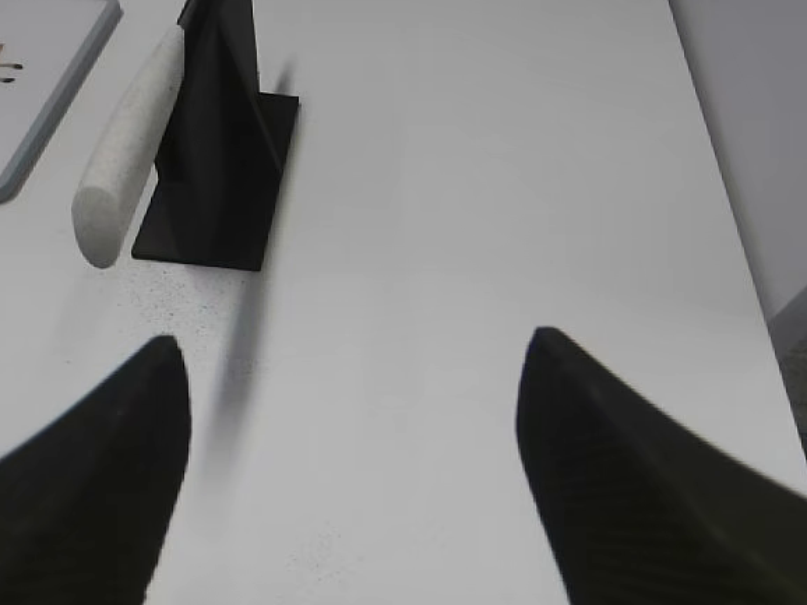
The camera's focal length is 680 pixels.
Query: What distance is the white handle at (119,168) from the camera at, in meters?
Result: The white handle at (119,168) sits about 0.259 m away.
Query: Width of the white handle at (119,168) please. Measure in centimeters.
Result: Around 2.1 cm across.
